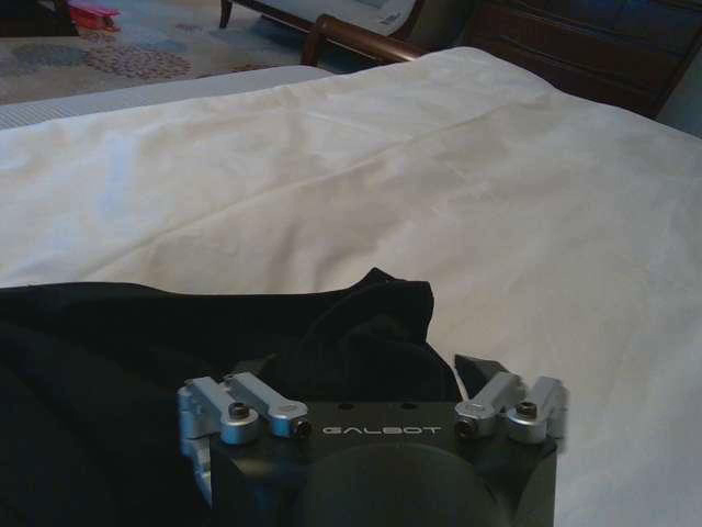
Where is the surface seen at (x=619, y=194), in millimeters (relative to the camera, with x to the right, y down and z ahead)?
(381, -99, 595)

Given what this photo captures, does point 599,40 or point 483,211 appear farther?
point 599,40

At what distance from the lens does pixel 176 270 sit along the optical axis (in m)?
0.312

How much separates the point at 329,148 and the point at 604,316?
346 millimetres

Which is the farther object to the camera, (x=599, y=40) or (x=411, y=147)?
(x=599, y=40)

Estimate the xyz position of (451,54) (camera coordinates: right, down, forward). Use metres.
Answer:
(0.283, -0.567, 1.147)

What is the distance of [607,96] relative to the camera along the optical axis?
226.1cm

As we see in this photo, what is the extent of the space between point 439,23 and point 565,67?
819 millimetres

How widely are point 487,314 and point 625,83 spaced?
2483mm

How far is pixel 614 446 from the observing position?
0.277 m

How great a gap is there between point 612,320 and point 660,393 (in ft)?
0.243

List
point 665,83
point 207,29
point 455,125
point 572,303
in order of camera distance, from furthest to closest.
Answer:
point 207,29 → point 665,83 → point 455,125 → point 572,303

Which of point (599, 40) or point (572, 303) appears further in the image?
point (599, 40)

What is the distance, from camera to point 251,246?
1.134 ft

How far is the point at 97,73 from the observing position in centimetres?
221.9

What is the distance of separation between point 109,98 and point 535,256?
0.955 metres

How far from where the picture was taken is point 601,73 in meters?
2.244

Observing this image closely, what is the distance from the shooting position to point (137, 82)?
2.207 m

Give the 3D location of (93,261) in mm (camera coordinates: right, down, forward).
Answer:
(-178, -3, 301)

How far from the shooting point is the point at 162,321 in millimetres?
237

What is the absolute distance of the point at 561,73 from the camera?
2353 mm

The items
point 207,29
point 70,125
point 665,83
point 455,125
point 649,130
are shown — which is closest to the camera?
point 70,125

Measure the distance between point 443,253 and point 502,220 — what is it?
11.7cm
